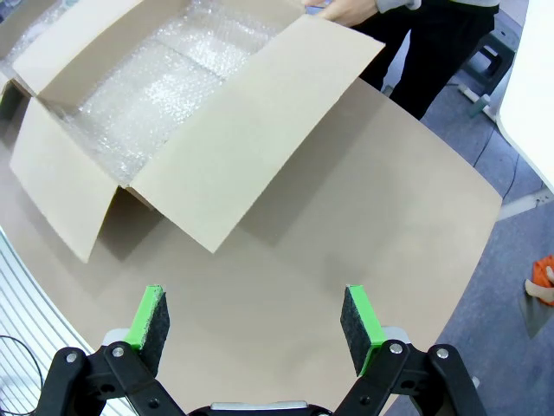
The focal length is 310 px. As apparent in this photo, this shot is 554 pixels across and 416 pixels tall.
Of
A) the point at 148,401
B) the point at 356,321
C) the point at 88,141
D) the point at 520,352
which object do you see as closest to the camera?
the point at 148,401

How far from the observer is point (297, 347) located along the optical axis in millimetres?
383

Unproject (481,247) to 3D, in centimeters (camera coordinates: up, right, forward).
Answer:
(-5.4, 32.9, 42.8)

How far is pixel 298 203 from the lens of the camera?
0.43m

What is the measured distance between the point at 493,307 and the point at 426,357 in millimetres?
1595

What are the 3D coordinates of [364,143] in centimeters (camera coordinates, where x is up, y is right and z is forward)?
(10.8, 13.3, 45.6)

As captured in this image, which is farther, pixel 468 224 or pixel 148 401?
pixel 468 224

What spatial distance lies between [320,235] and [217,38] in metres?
0.37

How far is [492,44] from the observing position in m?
1.23

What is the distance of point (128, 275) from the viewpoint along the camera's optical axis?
0.39m

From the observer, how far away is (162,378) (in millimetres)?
364

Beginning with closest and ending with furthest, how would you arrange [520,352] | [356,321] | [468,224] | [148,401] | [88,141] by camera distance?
[148,401], [356,321], [88,141], [468,224], [520,352]

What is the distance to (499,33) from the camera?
1187mm

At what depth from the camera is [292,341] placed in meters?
0.39

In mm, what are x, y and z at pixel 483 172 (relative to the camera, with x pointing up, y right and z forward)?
(221, 1106, 1420)

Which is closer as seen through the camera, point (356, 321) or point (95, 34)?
point (356, 321)

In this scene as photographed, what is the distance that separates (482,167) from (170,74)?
63.29 inches

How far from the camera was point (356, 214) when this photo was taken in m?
0.43

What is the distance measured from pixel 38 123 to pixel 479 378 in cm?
181.7

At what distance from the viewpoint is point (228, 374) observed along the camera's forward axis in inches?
14.58

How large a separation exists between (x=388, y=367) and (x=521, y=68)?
0.86m

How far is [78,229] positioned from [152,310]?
29.3 cm

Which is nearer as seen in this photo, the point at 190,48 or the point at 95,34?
the point at 95,34
